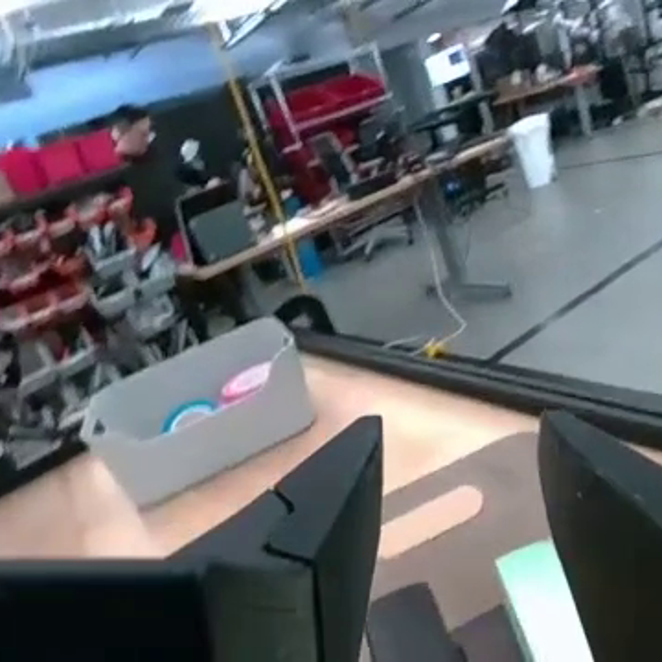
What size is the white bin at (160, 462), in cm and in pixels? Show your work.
Physical size: about 17.8 cm
Edge pixels: (102, 459), (300, 364)
Size in the image = sqrt((300 - 102)^2 + (459 - 364)^2) = 220 px
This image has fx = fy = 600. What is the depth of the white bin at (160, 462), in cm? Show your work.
Distance = focal length * physical size / size in the image = 600 * 17.8 / 220 = 48.5 cm
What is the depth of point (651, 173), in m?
4.543
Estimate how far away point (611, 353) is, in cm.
226.5
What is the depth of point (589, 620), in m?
0.085
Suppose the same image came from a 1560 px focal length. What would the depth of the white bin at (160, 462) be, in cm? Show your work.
Distance = focal length * physical size / size in the image = 1560 * 17.8 / 220 = 126.2 cm
